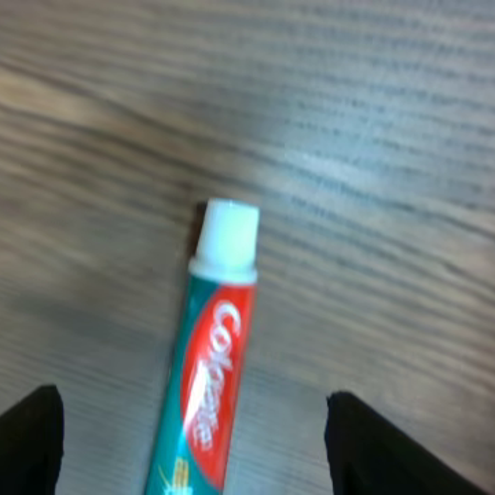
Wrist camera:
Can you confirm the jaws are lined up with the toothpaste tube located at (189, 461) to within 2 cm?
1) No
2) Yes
1) No
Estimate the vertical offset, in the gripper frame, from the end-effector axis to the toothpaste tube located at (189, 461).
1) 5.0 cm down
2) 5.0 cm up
1) 5.0 cm down
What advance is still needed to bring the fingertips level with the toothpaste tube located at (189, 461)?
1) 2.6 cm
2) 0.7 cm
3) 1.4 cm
1) 2.6 cm
